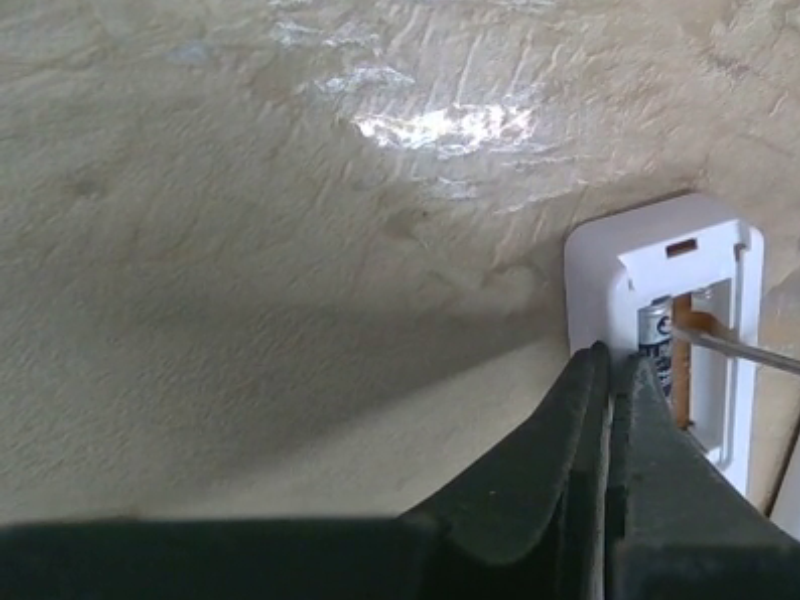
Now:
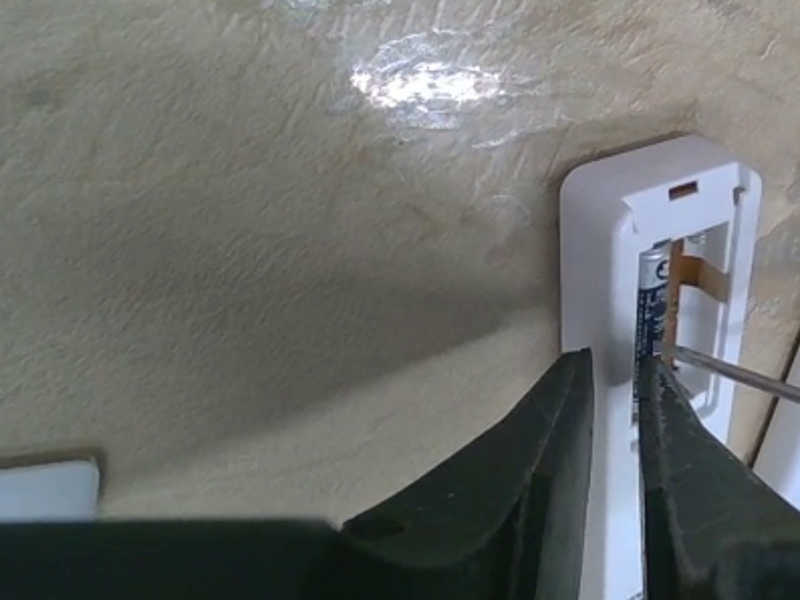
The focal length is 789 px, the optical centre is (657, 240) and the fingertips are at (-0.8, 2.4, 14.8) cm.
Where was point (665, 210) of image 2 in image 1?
[663, 267]
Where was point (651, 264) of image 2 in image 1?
[652, 320]
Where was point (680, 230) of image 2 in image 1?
[679, 286]
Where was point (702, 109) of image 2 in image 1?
[713, 167]
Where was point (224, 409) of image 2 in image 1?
[255, 475]
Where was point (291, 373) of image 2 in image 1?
[319, 438]
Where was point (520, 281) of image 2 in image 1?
[538, 341]
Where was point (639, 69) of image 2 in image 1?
[652, 132]
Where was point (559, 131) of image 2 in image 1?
[575, 195]
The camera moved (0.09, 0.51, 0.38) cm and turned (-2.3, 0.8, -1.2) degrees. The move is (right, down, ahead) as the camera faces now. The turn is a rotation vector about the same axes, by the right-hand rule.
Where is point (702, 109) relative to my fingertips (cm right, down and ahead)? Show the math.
Match in image 1: (713, 167)
Lens distortion: small
Without the rotation = (713, 167) rotated by (2.3, -0.8, 1.2) degrees = (704, 136)
Shift in y = 136 - 109 = 27 px
Pixels from centre = 136 - 240 = -104 px
Depth = (focal length * move down - pixels from centre * move ahead) / shift = (789 * 0.51 - (-104) * 0.38) / 27 = (402.39 - (-39.52)) / 27 = 441.91 / 27 = 16.4 cm
Right of the camera = (x - centre x) * depth / focal length = (702 - 657) * 16.4 / 789 = 0.9 cm
Down from the camera = (y - centre y) * depth / focal length = (109 - 240) * 16.4 / 789 = -2.7 cm
From the fingertips = (right, down, depth) - fingertips = (0.9, -2.7, 16.4) - (-0.8, 2.4, 14.8) = (1.7, -5.1, 1.6) cm
Between the fingers? no
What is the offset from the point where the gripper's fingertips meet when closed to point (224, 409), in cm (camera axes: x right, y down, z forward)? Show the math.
Match in image 1: (255, 475)
Lens distortion: small
Without the rotation = (255, 475) rotated by (2.3, -0.8, 1.2) degrees = (241, 434)
Shift in y = 434 - 409 = 25 px
Pixels from centre = 434 - 240 = 194 px
Depth = (focal length * move down - pixels from centre * move ahead) / shift = (789 * 0.51 - 194 * 0.38) / 25 = (402.39 - 73.72) / 25 = 328.67 / 25 = 13.1 cm
Right of the camera = (x - centre x) * depth / focal length = (224 - 657) * 13.1 / 789 = -7.2 cm
Down from the camera = (y - centre y) * depth / focal length = (409 - 240) * 13.1 / 789 = 2.8 cm
From the fingertips = (right, down, depth) - fingertips = (-7.2, 2.8, 13.1) - (-0.8, 2.4, 14.8) = (-6.4, 0.4, -1.7) cm
Between the fingers? no
